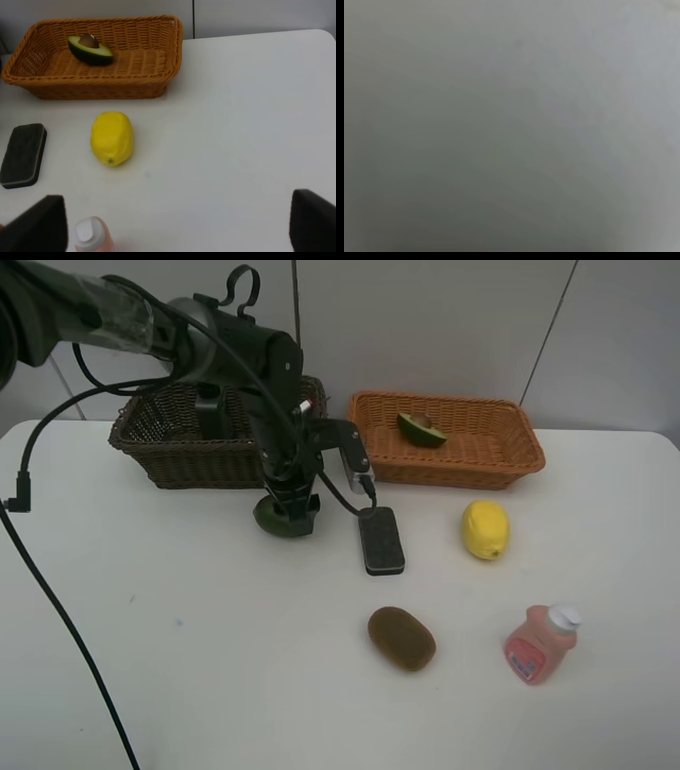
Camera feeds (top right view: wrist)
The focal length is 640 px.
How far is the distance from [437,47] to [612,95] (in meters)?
0.037

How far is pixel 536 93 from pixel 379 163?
0.036 metres

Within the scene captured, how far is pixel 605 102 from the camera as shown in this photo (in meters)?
0.133

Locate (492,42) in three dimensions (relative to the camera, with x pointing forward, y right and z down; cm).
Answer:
(13.0, -0.4, -1.7)

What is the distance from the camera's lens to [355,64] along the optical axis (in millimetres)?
130

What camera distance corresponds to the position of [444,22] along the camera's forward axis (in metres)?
0.129

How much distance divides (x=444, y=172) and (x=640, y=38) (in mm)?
49

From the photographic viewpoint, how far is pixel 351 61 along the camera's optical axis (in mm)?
130

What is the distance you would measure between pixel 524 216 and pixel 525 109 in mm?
24

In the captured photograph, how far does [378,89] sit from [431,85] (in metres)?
0.011

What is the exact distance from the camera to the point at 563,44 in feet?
0.427

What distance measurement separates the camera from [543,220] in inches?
5.48

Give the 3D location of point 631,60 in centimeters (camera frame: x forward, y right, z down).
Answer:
(13.1, 2.4, -1.3)

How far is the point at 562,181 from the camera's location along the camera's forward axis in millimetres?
137

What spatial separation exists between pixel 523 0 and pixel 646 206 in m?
0.051

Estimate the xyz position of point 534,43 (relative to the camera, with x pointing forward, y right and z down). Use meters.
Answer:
(0.130, 0.004, -0.016)

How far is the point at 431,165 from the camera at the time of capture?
0.136 metres

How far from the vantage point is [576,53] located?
13.1 cm
